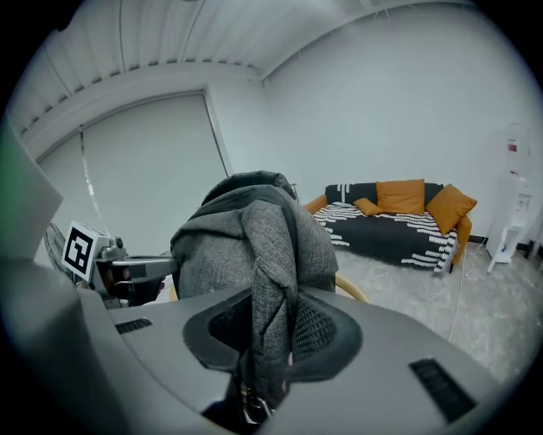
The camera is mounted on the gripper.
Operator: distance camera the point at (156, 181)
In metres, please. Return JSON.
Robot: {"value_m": 1.55}
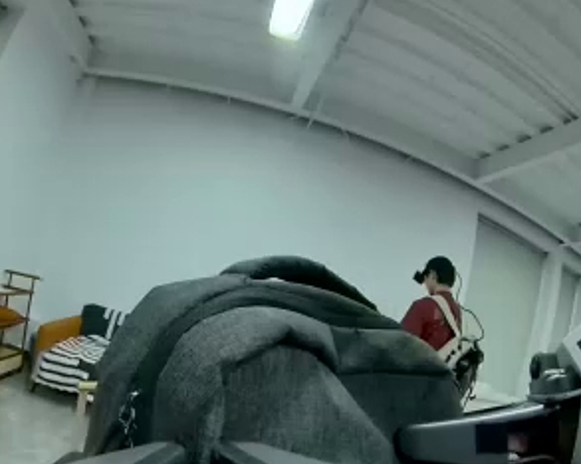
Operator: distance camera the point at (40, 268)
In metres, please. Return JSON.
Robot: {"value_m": 2.47}
